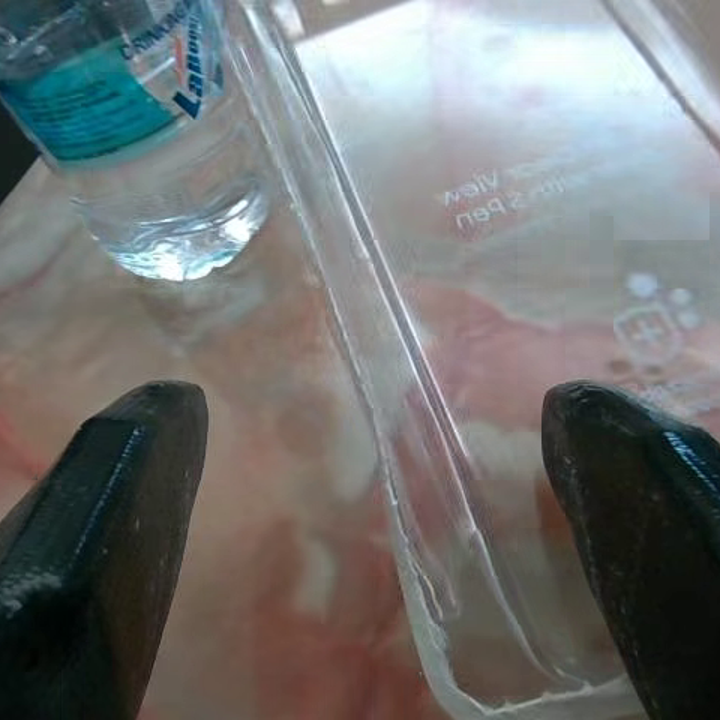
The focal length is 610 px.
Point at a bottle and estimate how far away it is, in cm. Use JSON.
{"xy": [117, 86], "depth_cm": 12.5}
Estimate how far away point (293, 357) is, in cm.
14.6
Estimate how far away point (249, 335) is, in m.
0.15
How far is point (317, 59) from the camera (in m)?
0.22
